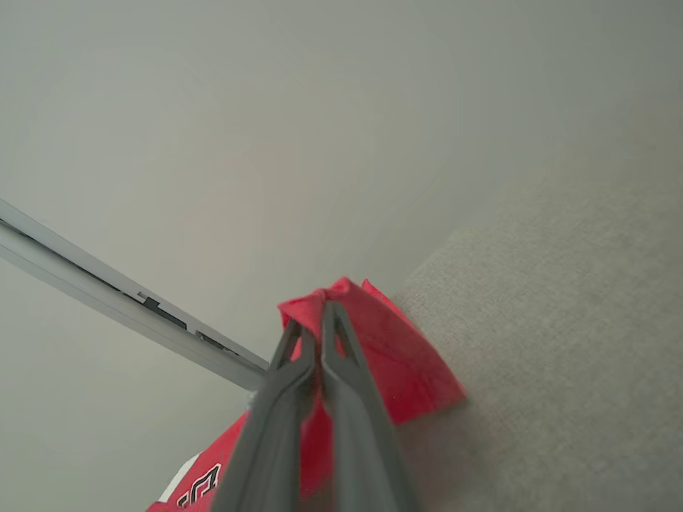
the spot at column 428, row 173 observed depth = 51 centimeters
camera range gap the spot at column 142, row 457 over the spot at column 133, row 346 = 10 centimeters
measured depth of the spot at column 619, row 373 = 13 centimeters
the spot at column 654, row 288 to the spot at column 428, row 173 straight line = 39 centimeters
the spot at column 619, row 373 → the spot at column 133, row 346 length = 60 centimeters
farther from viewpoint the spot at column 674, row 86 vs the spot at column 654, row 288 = The spot at column 674, row 86
